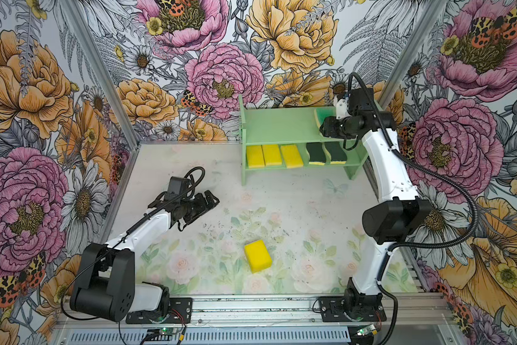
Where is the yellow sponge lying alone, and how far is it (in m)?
(259, 258), 0.823 m
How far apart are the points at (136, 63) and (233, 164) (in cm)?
59.1
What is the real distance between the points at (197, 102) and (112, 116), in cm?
39.3
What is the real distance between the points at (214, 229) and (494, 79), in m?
0.961
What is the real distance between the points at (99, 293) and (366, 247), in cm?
61.1
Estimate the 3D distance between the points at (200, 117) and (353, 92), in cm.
71.4
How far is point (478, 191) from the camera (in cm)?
67.3
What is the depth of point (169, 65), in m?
0.976
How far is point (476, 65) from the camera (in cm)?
67.8
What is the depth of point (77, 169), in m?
0.838
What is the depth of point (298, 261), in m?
0.861
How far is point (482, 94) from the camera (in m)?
0.658
